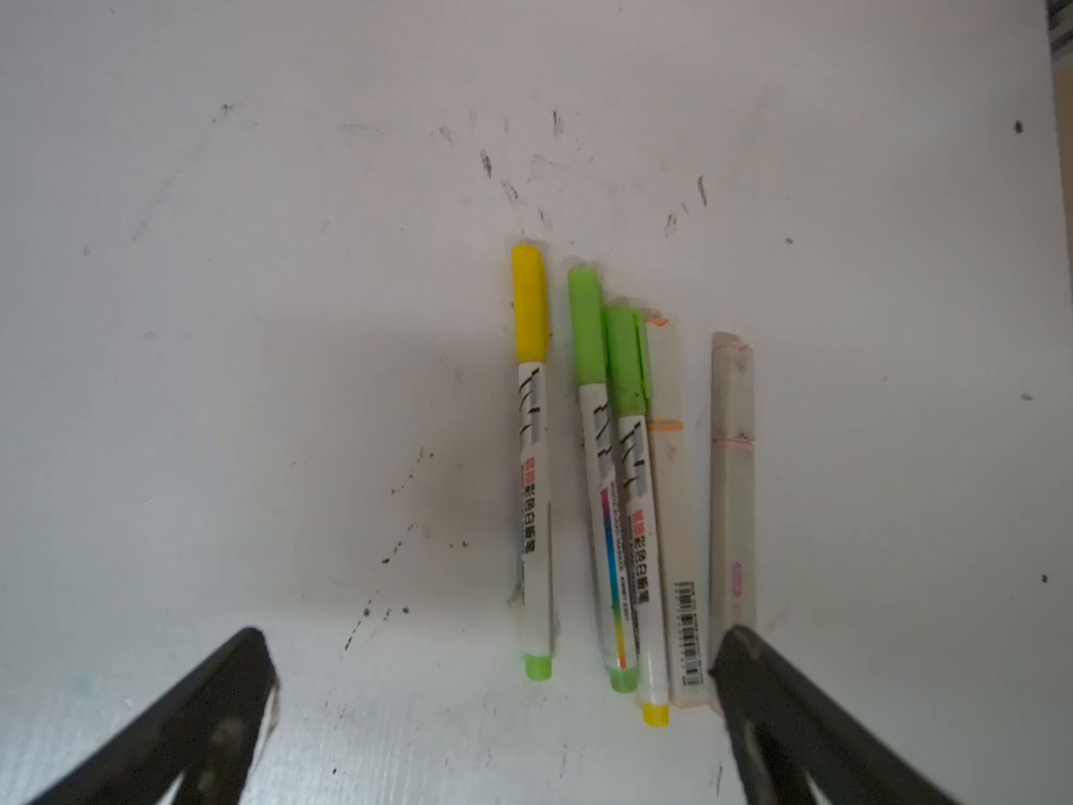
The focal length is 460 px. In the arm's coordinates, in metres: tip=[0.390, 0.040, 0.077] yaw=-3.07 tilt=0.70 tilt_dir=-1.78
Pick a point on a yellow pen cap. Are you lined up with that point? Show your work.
Yellow pen cap: at (531, 302)
Going straight down, the gripper lands at: (445, 591)
Error right in the image ≈ 0.028 m
Error up in the image ≈ 0.095 m
Image right, in the arm's axes = (cos(yaw), sin(yaw)) = (cos(-3.07), sin(-3.07)) = (-0.997, -0.072)
Image up, in the arm's axes = (-sin(yaw), cos(yaw)) = (0.072, -0.997)
Move = error right * image right + error up * image up = 0.028 * (-0.997, -0.072) + 0.095 * (0.072, -0.997) = (-0.021, -0.097) m
Target = tip + move = (0.390, 0.040) + (-0.021, -0.097) = (0.369, -0.057) m
Distance to move = sqrt((-0.021)^2 + (-0.097)^2) = 0.099 m
Lined up (within 0.02 m)? 0.099 >= 0.02, so no
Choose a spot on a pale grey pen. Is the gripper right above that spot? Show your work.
Pale grey pen: at (734, 493)
Going straight down, the gripper lands at: (445, 591)
Error right in the image ≈ 0.112 m
Error up in the image ≈ 0.031 m
Image right, in the arm's axes = (cos(yaw), sin(yaw)) = (cos(-3.07), sin(-3.07)) = (-0.997, -0.072)
Image up, in the arm's axes = (-sin(yaw), cos(yaw)) = (0.072, -0.997)
Move = error right * image right + error up * image up = 0.112 * (-0.997, -0.072) + 0.031 * (0.072, -0.997) = (-0.109, -0.039) m
Target = tip + move = (0.390, 0.040) + (-0.109, -0.039) = (0.281, 0.001) m
Distance to move = sqrt((-0.109)^2 + (-0.039)^2) = 0.116 m
Lined up (within 0.02 m)? 0.116 >= 0.02, so no
